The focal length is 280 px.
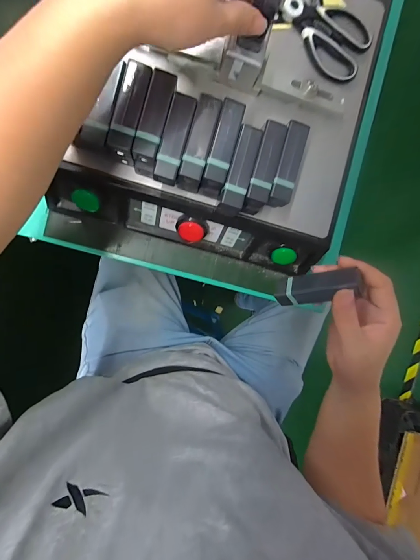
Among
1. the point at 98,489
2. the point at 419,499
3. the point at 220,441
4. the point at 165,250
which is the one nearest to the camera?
the point at 98,489

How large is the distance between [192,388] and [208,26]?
0.413 metres

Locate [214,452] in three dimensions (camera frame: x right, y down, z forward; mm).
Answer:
(4, 188, 300)

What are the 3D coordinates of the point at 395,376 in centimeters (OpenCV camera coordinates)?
(89.5, 46.5, 133.5)

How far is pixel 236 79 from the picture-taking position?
12.95 inches

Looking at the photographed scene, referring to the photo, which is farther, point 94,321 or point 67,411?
point 94,321

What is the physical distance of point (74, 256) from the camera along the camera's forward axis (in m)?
0.554

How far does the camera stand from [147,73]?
0.927 feet

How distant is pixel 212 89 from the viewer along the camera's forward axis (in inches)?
13.46

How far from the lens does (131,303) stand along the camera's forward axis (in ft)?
1.740

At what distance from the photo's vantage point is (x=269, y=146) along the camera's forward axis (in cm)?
30.4

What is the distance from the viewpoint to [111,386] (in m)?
0.364

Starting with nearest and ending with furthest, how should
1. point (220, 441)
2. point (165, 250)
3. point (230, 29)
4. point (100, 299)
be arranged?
point (230, 29)
point (220, 441)
point (165, 250)
point (100, 299)

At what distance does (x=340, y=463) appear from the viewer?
336mm

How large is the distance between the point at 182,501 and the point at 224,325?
3.004 ft

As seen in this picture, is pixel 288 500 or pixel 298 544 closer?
pixel 298 544

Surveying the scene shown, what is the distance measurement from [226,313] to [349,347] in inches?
34.29

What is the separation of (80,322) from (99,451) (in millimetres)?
369

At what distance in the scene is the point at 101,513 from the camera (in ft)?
0.619

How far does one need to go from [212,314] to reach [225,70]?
35.68 inches

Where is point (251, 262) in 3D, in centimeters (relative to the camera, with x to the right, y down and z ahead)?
(6.6, -2.8, 44.0)

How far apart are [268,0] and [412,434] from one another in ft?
5.004

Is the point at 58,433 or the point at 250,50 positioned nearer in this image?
the point at 58,433
